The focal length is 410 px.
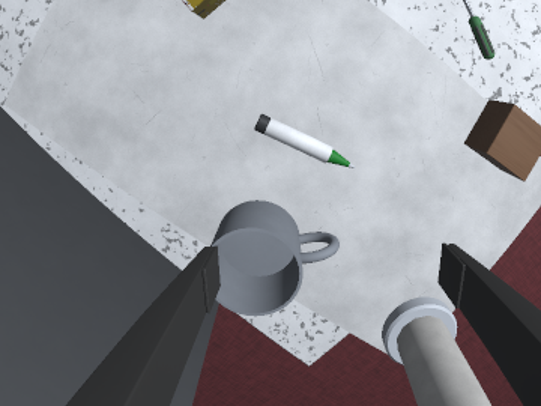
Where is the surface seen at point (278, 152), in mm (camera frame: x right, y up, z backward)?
(8, 49, -400)

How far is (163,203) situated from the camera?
0.42 metres

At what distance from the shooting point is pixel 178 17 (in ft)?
1.19

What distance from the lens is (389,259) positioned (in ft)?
1.41

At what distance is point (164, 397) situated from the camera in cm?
7.3

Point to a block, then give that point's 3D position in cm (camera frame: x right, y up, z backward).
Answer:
[508, 139], at (21.8, 6.0, -33.2)

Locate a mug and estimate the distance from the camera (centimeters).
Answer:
(263,257), 43.0 centimeters

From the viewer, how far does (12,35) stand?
370 millimetres

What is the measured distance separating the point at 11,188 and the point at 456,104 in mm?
848

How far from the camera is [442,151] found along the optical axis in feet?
1.29

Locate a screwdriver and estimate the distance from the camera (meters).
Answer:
[475,26], 0.343 meters

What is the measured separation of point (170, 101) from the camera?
1.274 feet

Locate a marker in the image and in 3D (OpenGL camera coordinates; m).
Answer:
(299, 142), at (0.027, 0.056, -0.379)

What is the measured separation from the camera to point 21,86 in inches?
15.19

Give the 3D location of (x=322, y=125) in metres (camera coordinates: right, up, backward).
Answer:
(0.050, 0.075, -0.390)
